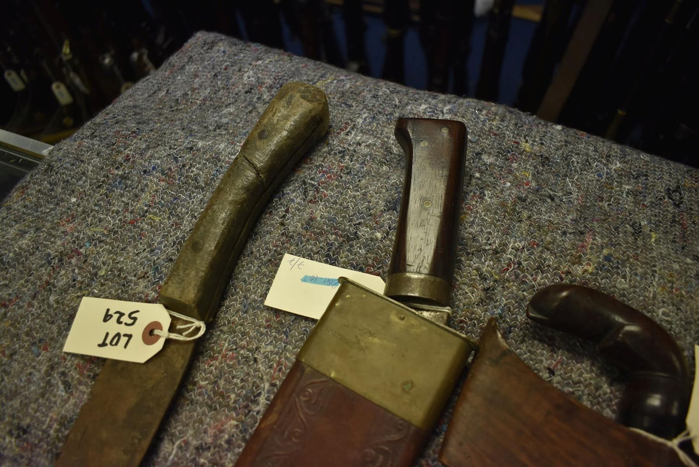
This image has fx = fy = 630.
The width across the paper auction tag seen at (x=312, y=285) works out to 1.2 in.
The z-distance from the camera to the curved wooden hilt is 10.5 in.
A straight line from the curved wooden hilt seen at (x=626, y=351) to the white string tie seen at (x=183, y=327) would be 7.9 in long.
